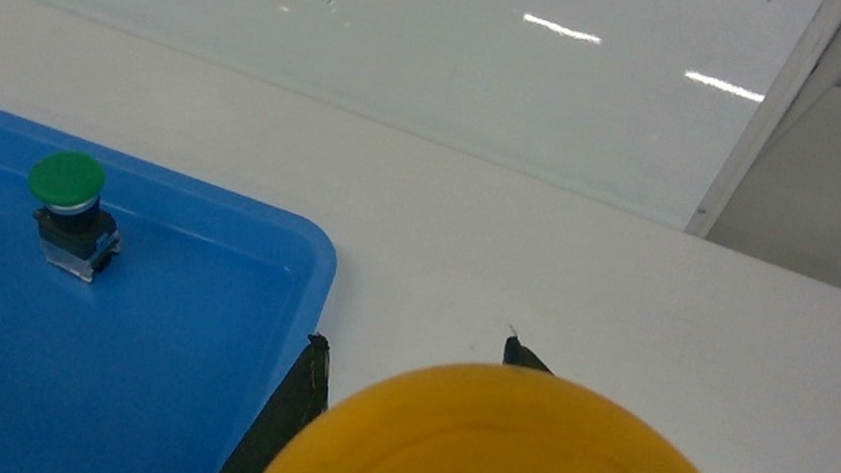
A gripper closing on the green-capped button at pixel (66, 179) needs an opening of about 3.6 cm.
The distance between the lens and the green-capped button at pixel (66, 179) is 32.4 cm.
